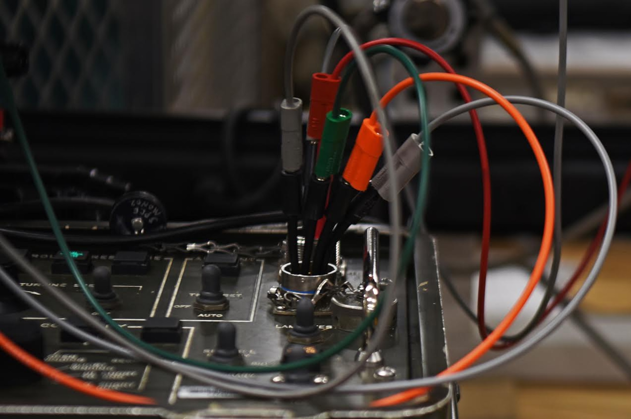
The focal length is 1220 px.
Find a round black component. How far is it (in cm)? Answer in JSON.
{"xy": [137, 214], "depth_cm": 81.6}
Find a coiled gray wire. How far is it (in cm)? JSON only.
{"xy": [581, 290], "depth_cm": 64.6}
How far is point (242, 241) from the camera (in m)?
0.86
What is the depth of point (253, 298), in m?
0.75
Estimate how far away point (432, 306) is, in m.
0.72
